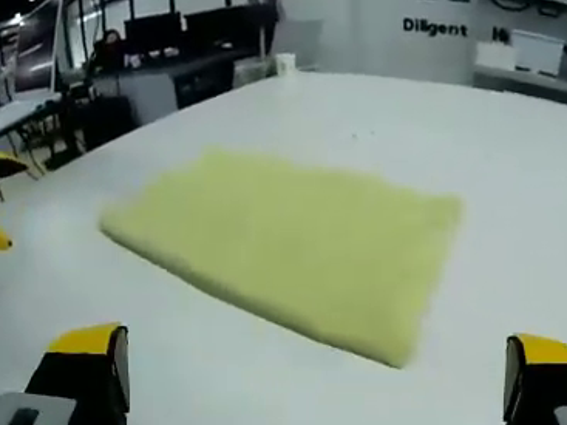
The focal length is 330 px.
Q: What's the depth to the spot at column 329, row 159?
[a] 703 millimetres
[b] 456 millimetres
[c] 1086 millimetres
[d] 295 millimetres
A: [b]
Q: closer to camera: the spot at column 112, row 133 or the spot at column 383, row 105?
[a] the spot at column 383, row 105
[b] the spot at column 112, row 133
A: [a]
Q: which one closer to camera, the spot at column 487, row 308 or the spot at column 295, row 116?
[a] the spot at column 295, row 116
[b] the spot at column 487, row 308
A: [b]
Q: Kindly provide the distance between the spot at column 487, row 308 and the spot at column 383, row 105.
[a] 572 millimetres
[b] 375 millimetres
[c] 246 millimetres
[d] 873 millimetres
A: [a]
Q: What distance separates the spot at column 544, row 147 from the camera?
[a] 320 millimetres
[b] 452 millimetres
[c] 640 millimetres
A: [b]
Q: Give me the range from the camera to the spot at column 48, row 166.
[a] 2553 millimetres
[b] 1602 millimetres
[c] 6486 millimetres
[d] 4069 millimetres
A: [a]
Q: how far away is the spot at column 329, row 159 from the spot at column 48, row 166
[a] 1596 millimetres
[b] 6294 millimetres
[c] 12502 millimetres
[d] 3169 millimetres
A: [d]
